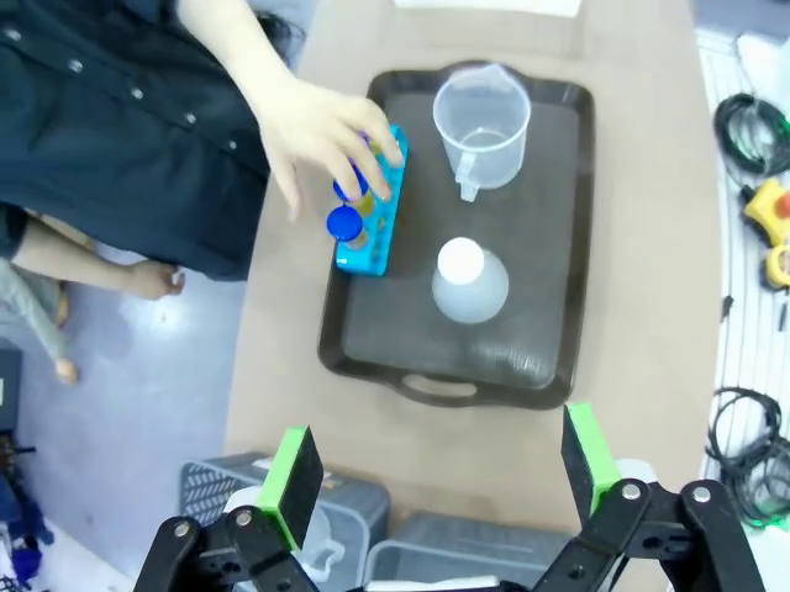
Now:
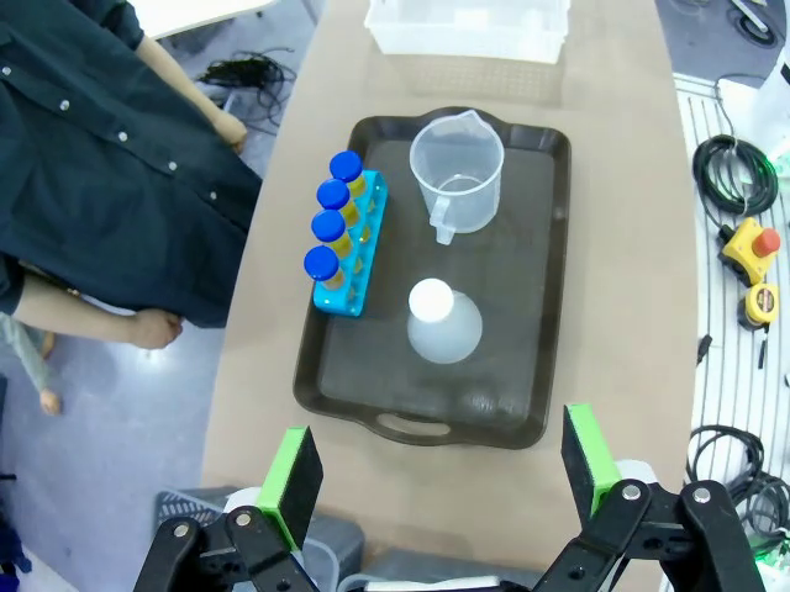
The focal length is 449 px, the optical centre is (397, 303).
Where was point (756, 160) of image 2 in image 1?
[776, 121]
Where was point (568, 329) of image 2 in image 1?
[594, 288]
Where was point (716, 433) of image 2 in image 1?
[736, 395]
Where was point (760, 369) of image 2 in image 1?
[780, 332]
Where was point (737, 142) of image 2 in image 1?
[757, 101]
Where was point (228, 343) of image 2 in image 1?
[250, 302]
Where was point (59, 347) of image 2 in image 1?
[74, 314]
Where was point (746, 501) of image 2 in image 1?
[763, 464]
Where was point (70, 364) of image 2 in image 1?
[86, 330]
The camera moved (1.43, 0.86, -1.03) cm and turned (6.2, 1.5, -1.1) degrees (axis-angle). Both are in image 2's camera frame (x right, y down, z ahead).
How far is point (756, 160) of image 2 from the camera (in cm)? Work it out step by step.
In image 1: (776, 121)
Lens distortion: too large to triangulate
Depth: about 57.9 cm
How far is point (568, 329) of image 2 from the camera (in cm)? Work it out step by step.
In image 1: (594, 288)
Lens distortion: too large to triangulate
Depth: about 49.1 cm
